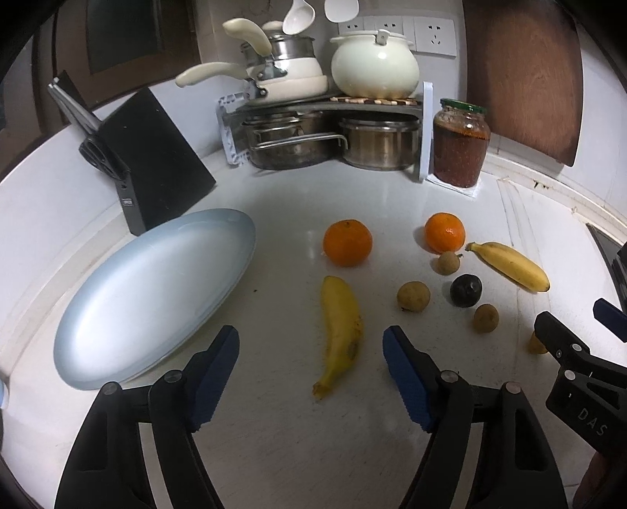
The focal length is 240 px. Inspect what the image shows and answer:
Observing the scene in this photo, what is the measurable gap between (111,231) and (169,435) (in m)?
0.44

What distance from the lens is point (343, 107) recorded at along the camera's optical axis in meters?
0.31

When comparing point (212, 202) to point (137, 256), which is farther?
point (212, 202)

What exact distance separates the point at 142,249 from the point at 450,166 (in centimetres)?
48.5

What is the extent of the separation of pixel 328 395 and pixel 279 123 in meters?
0.41

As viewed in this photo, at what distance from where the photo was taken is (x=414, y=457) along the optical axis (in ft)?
0.34

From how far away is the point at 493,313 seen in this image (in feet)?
0.49

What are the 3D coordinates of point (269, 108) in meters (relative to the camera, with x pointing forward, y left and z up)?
(0.352, 0.071, 0.275)

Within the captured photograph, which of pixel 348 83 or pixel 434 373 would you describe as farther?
pixel 348 83

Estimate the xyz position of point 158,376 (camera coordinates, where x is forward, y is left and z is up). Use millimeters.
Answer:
(160, 131, -94)

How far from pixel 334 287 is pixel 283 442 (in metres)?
0.12

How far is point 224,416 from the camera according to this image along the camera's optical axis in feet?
0.45

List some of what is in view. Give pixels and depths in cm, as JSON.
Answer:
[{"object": "plate", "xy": [149, 294], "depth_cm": 23.0}]

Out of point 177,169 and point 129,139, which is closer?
point 129,139

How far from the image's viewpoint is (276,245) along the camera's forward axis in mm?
271

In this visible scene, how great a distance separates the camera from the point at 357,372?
0.16 metres

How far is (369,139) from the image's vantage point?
357mm

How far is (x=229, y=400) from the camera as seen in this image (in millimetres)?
147
